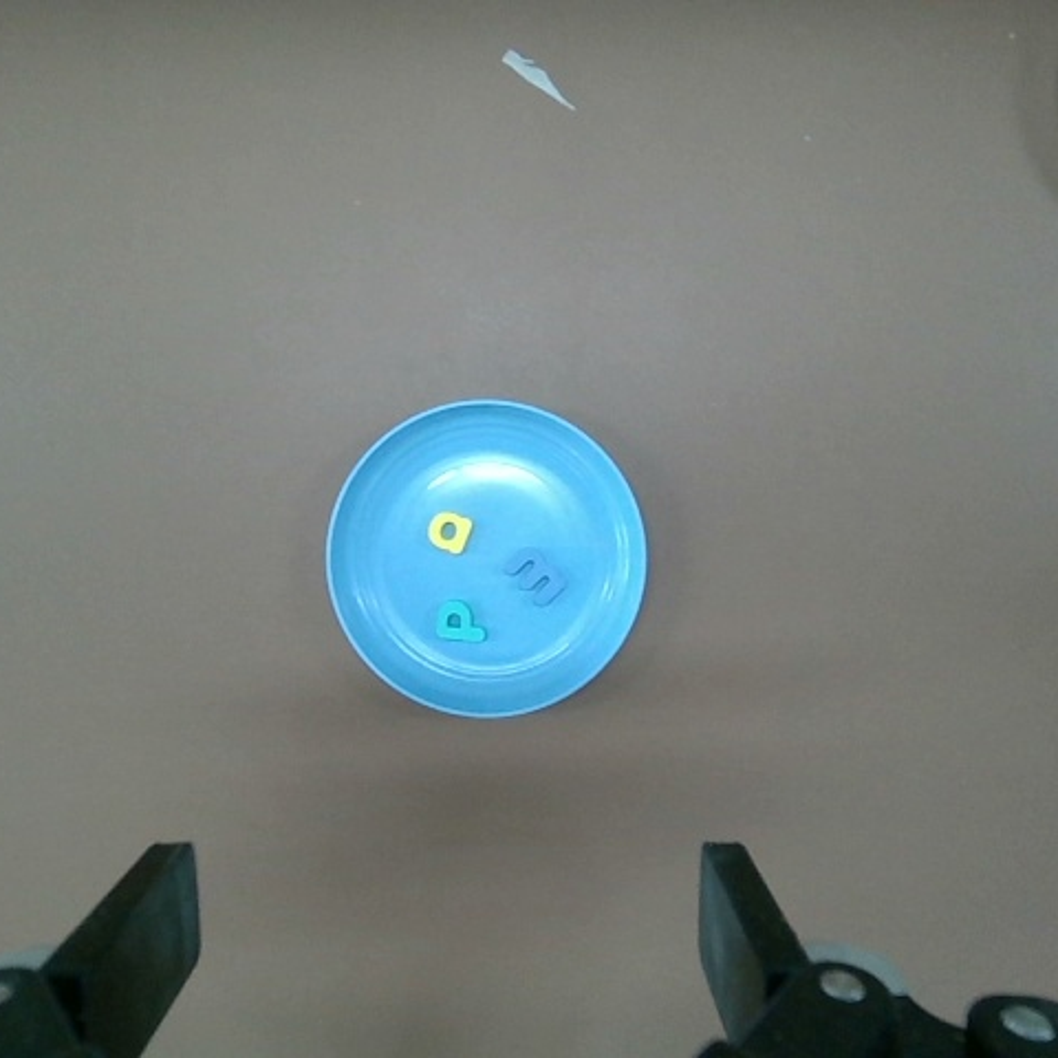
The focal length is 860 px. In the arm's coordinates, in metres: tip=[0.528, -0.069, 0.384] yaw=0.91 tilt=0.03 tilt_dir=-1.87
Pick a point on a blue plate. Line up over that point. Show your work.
Blue plate: at (486, 538)
Spot straight below the gripper: (506, 576)
Offset right in the picture ≈ -0.013 m
Offset up in the picture ≈ 0.024 m
Picture right, in the arm's axes = (cos(yaw), sin(yaw)) = (cos(0.91), sin(0.91)) = (0.614, 0.790)
Picture up, in the arm's axes = (-sin(yaw), cos(yaw)) = (-0.790, 0.614)
Move = offset right * picture right + offset up * picture up = -0.013 * (0.614, 0.790) + 0.024 * (-0.790, 0.614) = (-0.027, 0.004) m
New position = tip + move = (0.528, -0.069) + (-0.027, 0.004) = (0.501, -0.065) m
Distance to move = sqrt((-0.027)^2 + 0.004^2) = 0.027 m
Lined up already (within 0.02 m)? 0.027 >= 0.02, so no
